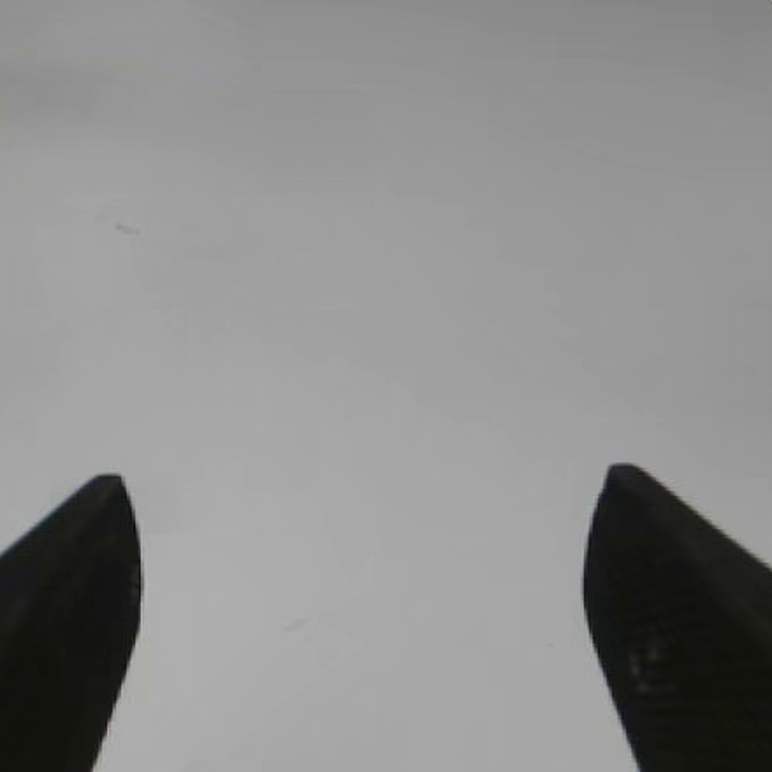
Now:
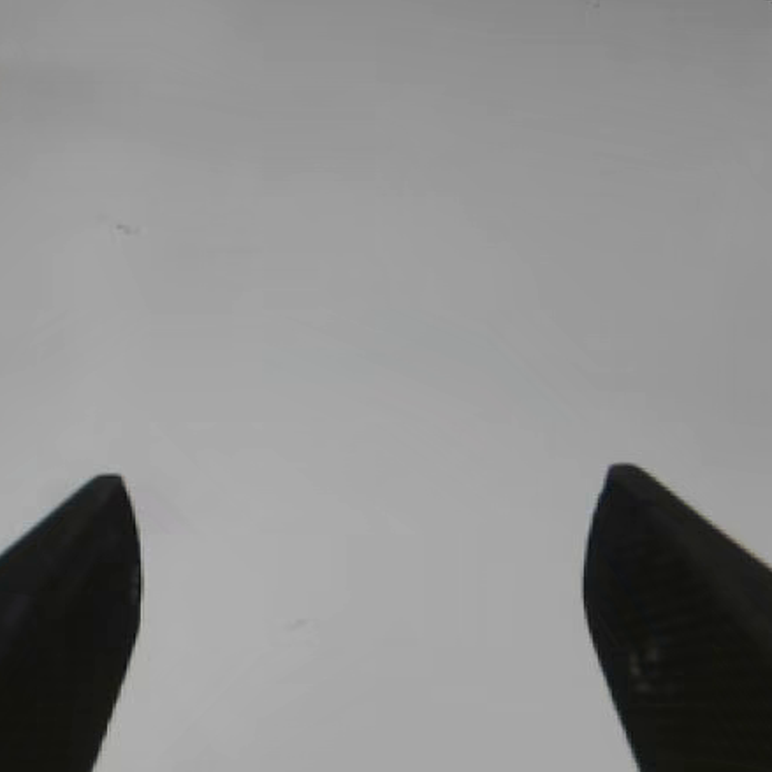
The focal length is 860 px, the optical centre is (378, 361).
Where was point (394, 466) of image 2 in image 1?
[393, 467]
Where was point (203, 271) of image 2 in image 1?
[202, 272]
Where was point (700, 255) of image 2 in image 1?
[699, 256]
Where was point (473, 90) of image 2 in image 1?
[473, 91]
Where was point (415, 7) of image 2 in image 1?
[415, 8]
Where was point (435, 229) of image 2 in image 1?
[434, 230]
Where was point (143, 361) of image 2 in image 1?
[142, 361]
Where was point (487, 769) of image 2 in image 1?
[485, 769]
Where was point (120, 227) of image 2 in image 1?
[119, 228]
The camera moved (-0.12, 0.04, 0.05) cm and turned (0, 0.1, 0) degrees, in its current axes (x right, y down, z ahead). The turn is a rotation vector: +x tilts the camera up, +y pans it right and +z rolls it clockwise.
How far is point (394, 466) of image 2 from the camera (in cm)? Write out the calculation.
In image 1: (393, 467)
Lens distortion: small
With the camera's turn undone = (393, 467) rotated by (0, -0.1, 0) degrees = (391, 467)
Shift in x = 391 - 394 = -3 px, too small to triangulate
Estimated depth: about 36.2 cm
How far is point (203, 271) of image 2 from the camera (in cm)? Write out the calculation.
In image 1: (202, 272)
Lens distortion: small
With the camera's turn undone = (202, 272) rotated by (0, -0.1, 0) degrees = (200, 272)
Shift in x = 200 - 203 = -3 px, too small to triangulate
Estimated depth: about 42.2 cm
